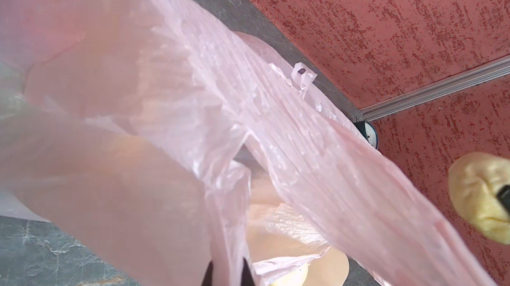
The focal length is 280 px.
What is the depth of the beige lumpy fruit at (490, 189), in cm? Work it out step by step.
Actual size ~ 6.9 cm
Opposite edges: (478, 230), (500, 157)
Apparent size = sqrt((500 - 478)**2 + (230 - 157)**2) = 76 px
Distance from the camera = focal length * actual size / apparent size = 280 * 6.9 / 76 = 25.4 cm
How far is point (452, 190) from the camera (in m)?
0.285
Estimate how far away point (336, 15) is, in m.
0.659
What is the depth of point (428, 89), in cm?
84.1
